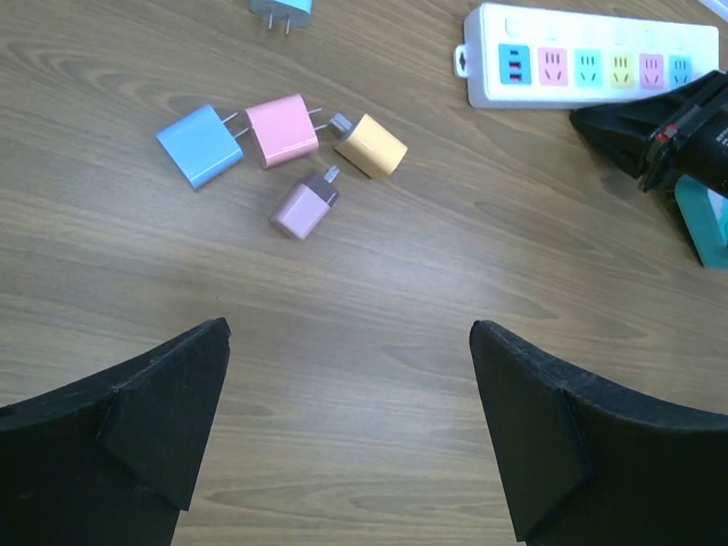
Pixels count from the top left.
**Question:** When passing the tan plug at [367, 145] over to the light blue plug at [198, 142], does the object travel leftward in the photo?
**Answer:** yes

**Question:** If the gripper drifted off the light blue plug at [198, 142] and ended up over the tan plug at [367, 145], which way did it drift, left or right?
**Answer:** right

